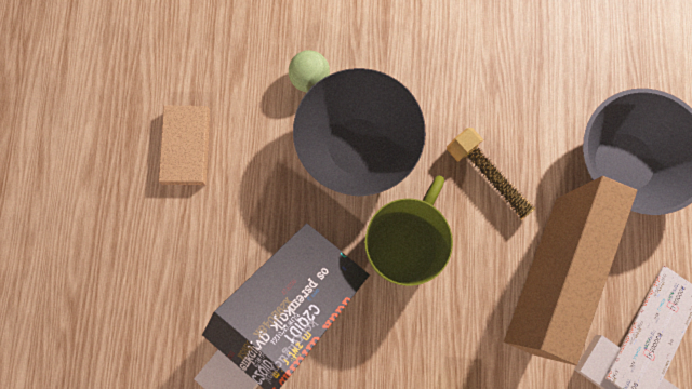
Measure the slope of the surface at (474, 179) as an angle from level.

0 degrees.

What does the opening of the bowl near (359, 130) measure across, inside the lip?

124 mm.

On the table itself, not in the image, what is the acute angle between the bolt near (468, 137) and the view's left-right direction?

50 degrees.

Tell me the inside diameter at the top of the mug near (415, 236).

76 mm.

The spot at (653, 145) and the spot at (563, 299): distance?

236 mm.

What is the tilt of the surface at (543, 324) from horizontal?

89 degrees.

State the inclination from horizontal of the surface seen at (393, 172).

56 degrees.

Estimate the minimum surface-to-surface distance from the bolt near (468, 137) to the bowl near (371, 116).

39 mm.

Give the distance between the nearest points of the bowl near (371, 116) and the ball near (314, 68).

16 mm.

